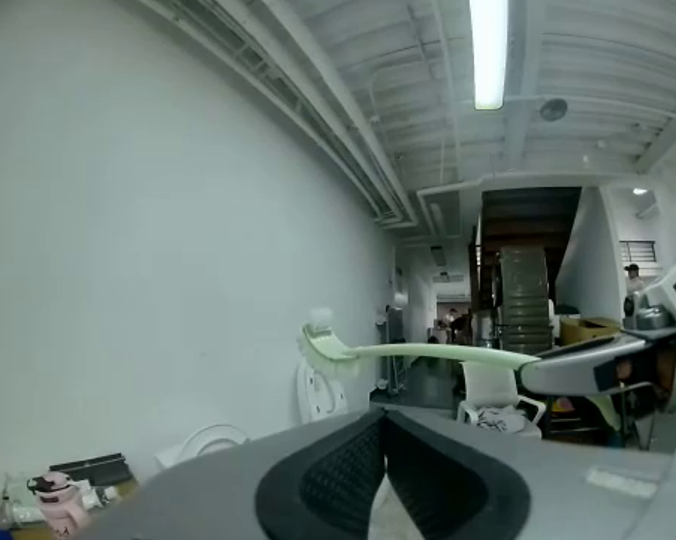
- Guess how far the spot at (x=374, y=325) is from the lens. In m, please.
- The spot at (x=374, y=325) sits about 2.62 meters away.
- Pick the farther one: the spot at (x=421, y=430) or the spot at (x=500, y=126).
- The more distant is the spot at (x=500, y=126).
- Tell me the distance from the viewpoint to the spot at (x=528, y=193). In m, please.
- 2.03 meters.
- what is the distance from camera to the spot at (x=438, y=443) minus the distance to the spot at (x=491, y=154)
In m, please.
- Roughly -1.86 meters.
